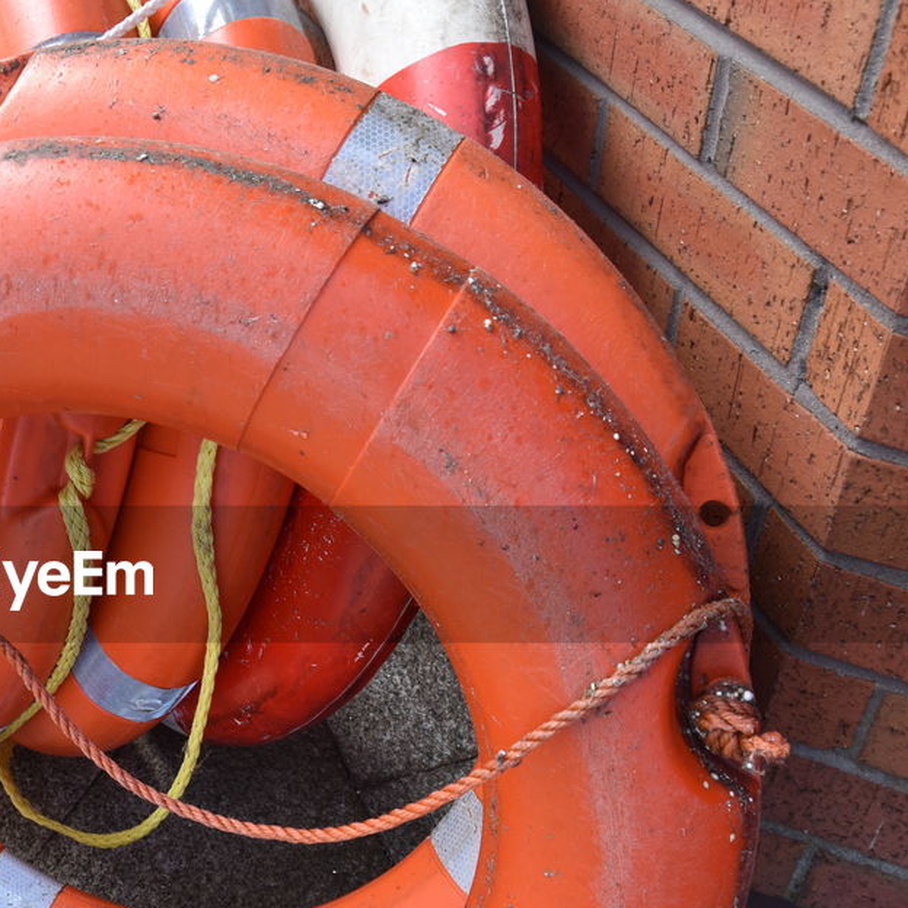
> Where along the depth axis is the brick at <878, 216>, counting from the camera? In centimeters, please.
Roughly 107.1 centimeters.
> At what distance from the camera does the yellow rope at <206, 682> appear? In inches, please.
Roughly 55.0 inches.
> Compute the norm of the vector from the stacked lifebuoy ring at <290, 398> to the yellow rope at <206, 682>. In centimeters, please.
Roughly 38.9 centimeters.
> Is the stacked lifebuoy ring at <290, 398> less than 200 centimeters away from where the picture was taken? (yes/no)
Yes.
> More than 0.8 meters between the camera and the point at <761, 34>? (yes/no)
Yes.
